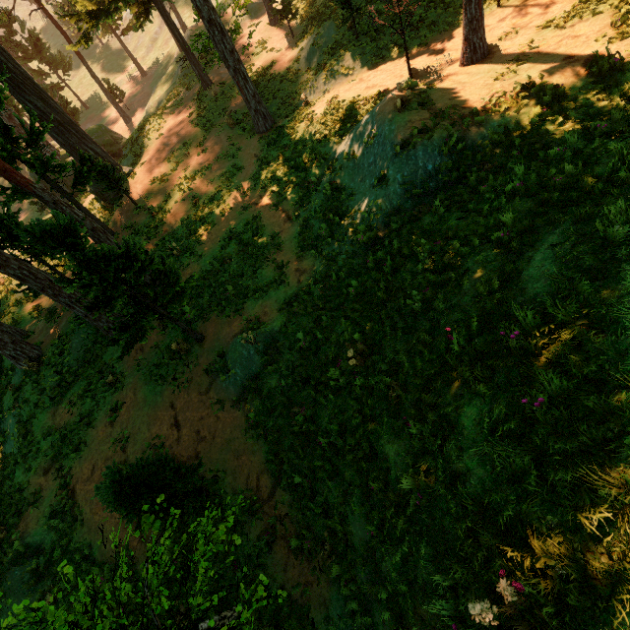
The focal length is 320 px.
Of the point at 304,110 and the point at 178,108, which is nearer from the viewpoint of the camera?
the point at 304,110

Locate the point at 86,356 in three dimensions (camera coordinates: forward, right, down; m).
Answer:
(14.08, -10.23, 1.87)

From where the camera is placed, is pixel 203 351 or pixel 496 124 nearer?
pixel 496 124

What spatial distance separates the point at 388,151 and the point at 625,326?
359 inches

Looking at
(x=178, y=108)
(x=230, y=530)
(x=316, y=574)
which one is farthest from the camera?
(x=178, y=108)

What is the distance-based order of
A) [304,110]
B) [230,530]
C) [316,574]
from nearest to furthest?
[316,574] → [230,530] → [304,110]

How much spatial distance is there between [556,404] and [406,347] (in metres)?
3.05

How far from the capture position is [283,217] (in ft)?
47.4

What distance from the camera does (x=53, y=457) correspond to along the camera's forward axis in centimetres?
1166

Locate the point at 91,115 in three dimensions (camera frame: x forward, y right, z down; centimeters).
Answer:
(4381, -3115, -2773)

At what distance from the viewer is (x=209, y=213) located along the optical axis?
16969mm

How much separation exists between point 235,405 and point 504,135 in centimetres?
1136

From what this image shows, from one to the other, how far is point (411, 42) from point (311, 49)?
24.9ft

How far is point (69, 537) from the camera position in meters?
9.77

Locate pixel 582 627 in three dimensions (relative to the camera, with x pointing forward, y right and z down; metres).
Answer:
(2.37, 2.01, 2.35)

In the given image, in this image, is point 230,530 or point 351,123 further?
point 351,123

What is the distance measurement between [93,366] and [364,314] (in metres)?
12.3

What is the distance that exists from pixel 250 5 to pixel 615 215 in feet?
127

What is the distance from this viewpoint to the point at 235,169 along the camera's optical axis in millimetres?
18328

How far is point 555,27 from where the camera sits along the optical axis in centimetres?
991

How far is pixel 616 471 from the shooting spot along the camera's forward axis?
2457 millimetres

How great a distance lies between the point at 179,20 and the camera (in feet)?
132

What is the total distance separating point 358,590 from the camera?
6.12m
